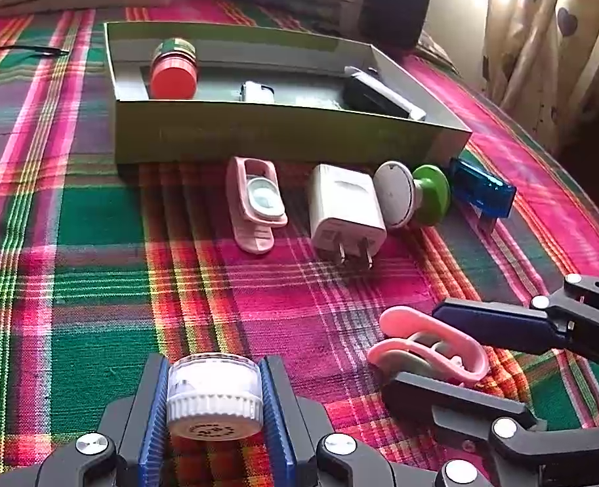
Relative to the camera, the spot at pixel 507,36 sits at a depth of 592 mm.
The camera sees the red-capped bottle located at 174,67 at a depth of 212 mm.
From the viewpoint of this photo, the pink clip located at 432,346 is 151 mm away.
